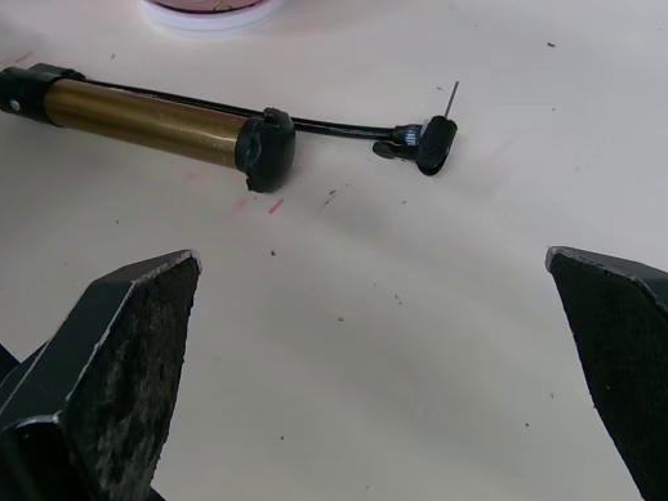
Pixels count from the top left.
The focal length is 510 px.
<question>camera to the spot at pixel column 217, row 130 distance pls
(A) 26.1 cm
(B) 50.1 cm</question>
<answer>A</answer>
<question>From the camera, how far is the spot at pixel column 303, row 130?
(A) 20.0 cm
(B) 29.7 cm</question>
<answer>B</answer>
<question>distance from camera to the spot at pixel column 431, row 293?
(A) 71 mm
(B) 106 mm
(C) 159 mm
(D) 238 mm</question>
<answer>D</answer>
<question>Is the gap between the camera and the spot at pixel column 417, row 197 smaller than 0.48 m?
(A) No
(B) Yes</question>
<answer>B</answer>
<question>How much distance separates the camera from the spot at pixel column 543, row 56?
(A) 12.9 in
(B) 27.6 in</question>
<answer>A</answer>
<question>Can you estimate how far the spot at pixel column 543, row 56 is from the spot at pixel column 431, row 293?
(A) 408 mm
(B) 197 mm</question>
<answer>B</answer>
